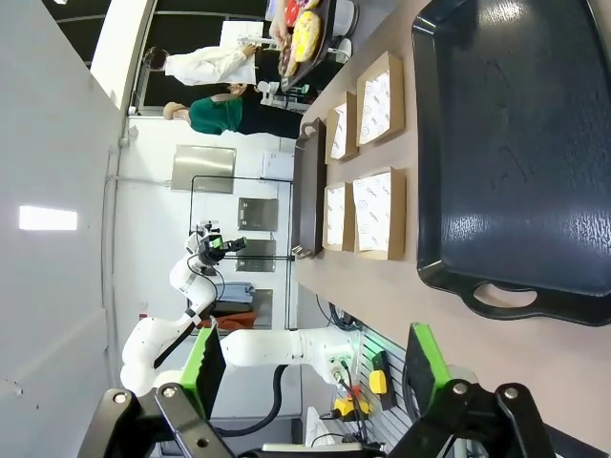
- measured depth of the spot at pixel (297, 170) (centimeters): 118.4
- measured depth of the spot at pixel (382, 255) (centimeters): 55.2
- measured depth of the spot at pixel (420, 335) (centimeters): 11.9
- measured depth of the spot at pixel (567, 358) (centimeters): 22.8
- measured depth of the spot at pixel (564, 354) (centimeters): 23.2
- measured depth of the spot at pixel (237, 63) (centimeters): 213.9
